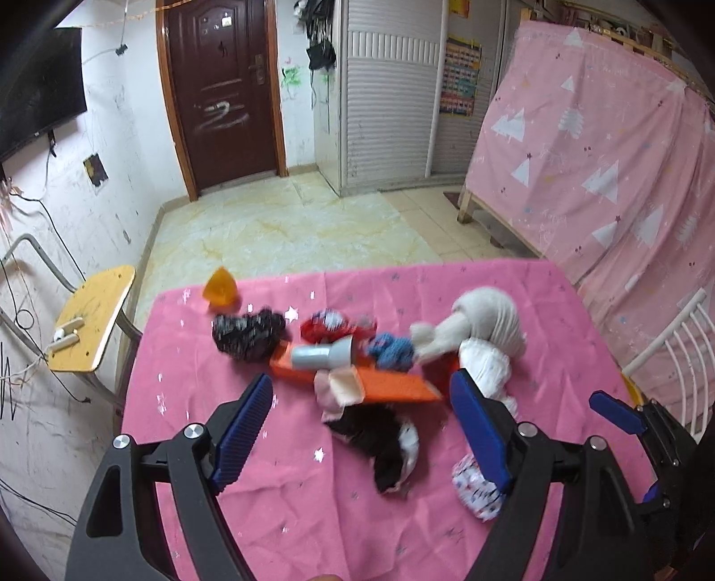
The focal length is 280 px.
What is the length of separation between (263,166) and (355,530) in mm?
2514

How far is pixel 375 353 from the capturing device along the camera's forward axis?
0.207 meters

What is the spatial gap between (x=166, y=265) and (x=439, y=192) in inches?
82.17

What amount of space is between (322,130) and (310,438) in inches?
83.01

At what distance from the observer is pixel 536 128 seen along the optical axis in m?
0.976

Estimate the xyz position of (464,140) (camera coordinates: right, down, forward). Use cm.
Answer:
(89.2, -139.4, 190.6)

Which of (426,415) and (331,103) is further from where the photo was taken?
(331,103)

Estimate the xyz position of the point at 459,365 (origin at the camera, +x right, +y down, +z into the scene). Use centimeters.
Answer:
(7.9, 4.8, 20.5)

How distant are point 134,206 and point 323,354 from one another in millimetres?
2031

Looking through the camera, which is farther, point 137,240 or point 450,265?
point 137,240

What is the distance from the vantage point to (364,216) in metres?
1.760

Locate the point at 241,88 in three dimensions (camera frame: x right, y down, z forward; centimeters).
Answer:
(-91.4, -167.5, 148.7)

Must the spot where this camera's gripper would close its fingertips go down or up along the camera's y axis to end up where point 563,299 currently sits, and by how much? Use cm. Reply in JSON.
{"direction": "up", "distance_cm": 4.3}

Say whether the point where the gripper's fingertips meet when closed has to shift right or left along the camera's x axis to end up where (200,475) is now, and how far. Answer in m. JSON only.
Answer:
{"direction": "left", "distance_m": 0.041}

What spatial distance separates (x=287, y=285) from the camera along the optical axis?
0.305 m

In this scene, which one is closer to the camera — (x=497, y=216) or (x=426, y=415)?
(x=426, y=415)

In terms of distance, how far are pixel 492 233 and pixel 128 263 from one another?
2.283 metres

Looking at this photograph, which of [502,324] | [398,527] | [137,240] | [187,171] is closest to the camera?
[398,527]

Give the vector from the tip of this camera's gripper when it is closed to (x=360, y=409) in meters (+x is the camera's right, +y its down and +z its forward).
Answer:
(0.001, 0.036, 0.046)

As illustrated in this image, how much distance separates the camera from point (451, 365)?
8.29 inches

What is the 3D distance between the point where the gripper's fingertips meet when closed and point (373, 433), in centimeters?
6.8

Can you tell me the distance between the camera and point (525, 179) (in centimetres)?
114.8

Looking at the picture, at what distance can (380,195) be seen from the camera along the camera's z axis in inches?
76.82

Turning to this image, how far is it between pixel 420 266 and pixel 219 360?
0.831ft

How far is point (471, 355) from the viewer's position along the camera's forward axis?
7.57 inches

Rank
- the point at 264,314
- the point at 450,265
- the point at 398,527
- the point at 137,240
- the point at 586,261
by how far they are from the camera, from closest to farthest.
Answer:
the point at 398,527, the point at 264,314, the point at 450,265, the point at 586,261, the point at 137,240

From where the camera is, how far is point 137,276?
1.298m
